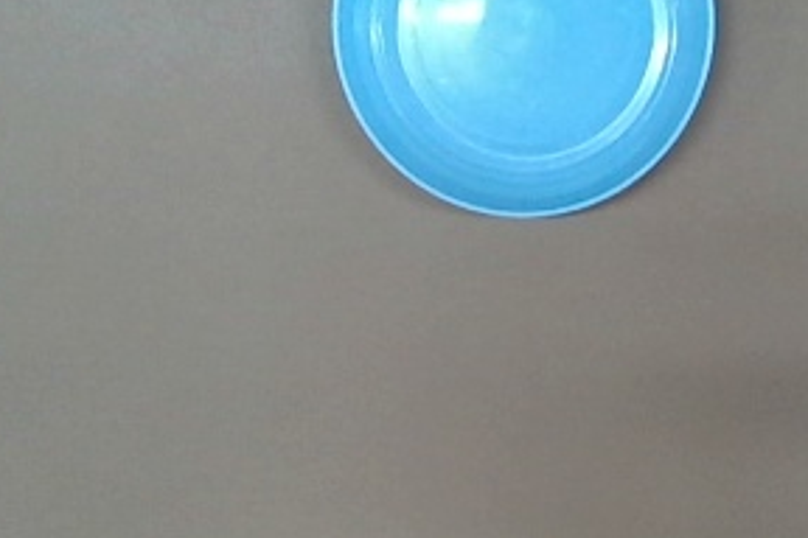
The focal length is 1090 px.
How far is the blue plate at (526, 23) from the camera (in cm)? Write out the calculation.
Actual size ≈ 20.1 cm
Edges: (332, 22), (716, 22)
Apparent size = 716 - 332 = 384 px
Depth = focal length · actual size / apparent size = 1090 · 20.1 / 384 = 57.1 cm
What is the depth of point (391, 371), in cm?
62.8
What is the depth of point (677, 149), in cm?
60.1
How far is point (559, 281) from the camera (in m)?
0.616
